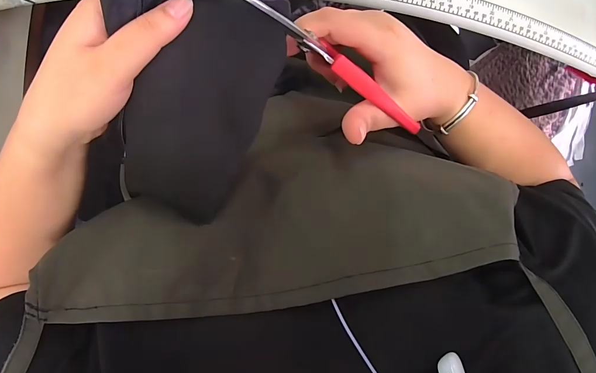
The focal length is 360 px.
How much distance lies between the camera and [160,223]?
21.8cm

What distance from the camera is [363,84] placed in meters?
0.213

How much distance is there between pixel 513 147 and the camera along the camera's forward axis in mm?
269

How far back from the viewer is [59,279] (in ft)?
0.600

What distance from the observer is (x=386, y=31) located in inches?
8.45

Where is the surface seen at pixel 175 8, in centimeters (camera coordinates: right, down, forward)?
(-5.6, -8.6, 15.2)

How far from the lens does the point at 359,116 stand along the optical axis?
21.0 centimetres

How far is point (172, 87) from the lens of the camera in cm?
18.1

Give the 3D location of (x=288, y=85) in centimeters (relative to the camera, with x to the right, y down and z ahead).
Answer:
(-1.0, -12.4, 43.3)

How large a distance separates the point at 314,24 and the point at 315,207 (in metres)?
0.112

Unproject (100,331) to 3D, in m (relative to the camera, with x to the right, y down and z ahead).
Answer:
(-0.113, 0.088, 0.177)

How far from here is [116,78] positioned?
0.490ft

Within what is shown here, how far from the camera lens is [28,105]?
14.9 centimetres

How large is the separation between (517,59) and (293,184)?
3.051 ft
